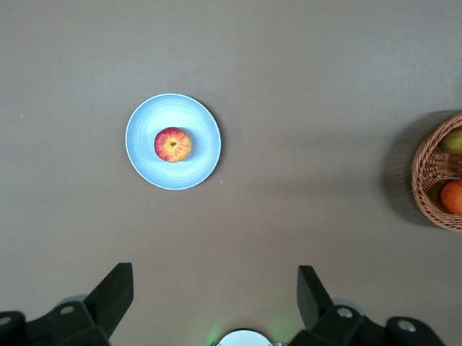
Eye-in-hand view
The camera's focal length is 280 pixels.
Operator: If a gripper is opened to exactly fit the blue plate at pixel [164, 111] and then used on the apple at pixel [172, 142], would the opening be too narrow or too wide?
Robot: Too wide.
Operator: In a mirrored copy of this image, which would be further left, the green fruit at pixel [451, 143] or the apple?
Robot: The green fruit.
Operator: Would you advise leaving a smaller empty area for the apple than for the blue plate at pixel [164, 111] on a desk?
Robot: Yes.
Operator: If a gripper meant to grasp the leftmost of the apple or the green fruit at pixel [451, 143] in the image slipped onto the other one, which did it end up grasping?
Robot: The green fruit.
